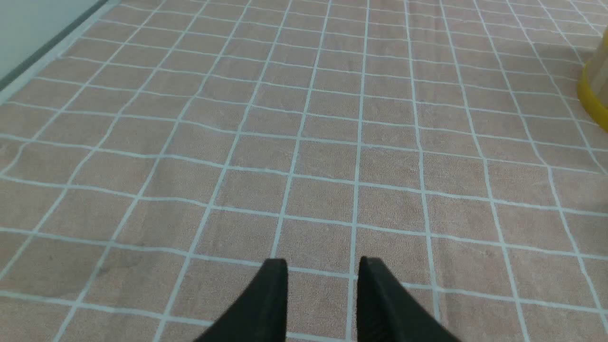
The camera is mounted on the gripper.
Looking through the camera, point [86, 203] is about 27.3 cm away.
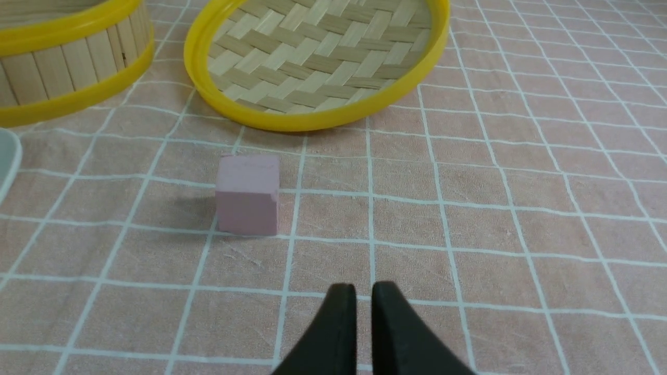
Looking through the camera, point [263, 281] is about 25.9 cm away.
